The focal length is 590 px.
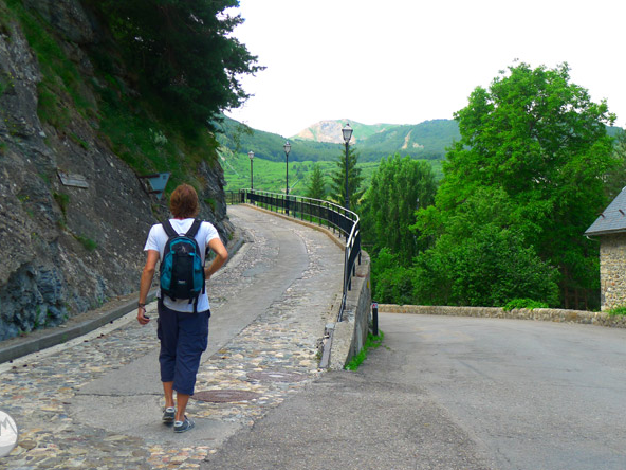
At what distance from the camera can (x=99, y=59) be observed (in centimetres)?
1670

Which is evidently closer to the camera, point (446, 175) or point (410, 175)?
point (446, 175)

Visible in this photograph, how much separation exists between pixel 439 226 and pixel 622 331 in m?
22.2

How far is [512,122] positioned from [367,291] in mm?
22827

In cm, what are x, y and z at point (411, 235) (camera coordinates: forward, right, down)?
(5223, 878, 5)

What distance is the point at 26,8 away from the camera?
14.6m

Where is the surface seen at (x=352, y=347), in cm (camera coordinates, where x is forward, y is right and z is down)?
(807, 54, 155)

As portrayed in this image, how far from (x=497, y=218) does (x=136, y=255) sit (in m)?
22.7

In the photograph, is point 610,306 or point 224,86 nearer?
point 224,86

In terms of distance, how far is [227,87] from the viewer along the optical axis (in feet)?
58.8

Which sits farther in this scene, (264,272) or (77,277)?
(264,272)

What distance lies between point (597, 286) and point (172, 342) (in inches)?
1294

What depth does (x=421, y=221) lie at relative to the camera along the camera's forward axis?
124 ft

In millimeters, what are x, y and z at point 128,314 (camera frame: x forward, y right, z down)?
(10325, -3271, 1415)

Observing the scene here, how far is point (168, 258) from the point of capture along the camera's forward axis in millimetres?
4302

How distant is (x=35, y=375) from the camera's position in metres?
6.30

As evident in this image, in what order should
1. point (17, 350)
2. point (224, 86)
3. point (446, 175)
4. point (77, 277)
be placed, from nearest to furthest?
point (17, 350), point (77, 277), point (224, 86), point (446, 175)

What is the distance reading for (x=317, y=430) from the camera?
446cm

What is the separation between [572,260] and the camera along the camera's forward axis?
3210cm

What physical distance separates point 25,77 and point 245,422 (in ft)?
32.3

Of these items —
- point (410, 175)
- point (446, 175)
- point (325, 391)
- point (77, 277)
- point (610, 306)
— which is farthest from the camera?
point (410, 175)

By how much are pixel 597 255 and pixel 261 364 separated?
30.8 m

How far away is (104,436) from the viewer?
4.27m
